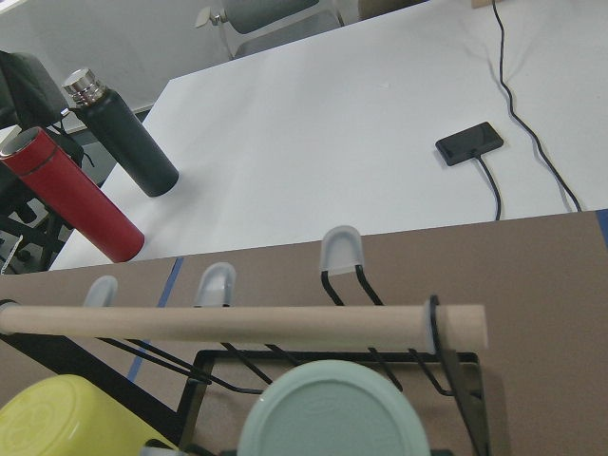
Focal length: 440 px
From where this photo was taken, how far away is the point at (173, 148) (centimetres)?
About 90.2cm
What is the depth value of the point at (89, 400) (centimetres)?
About 20.3cm
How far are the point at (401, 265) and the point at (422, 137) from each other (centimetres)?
About 32.2cm
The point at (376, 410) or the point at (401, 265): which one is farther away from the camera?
The point at (401, 265)
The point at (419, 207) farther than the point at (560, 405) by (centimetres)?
About 28.5cm
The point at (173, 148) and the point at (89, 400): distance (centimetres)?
About 76.0cm
